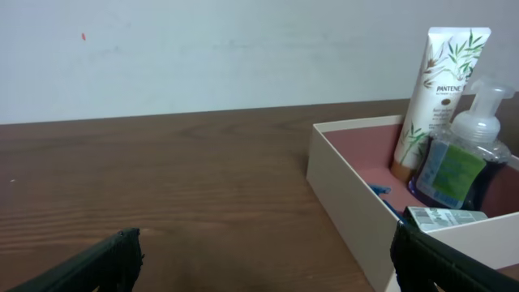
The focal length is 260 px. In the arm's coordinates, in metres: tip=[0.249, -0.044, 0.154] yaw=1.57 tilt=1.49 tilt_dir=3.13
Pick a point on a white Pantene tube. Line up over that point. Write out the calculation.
White Pantene tube: at (455, 45)
Spot straight below the gripper: below the image
Error right in the image ≈ 0.222 m
Error up in the image ≈ 0.251 m
Image right, in the arm's axes = (cos(yaw), sin(yaw)) = (cos(1.57), sin(1.57)) = (0.001, 1.000)
Image up, in the arm's axes = (-sin(yaw), cos(yaw)) = (-1.000, 0.001)
Move = error right × image right + error up × image up = 0.222 × (0.001, 1.000) + 0.251 × (-1.000, 0.001) = (-0.251, 0.222) m
Goal = tip + move = (0.249, -0.044) + (-0.251, 0.222) = (-0.002, 0.178) m
Distance to move = √((-0.251)² + 0.222²) = 0.335 m
Lined up already (within 0.02 m)? 0.335 ≥ 0.02, so no
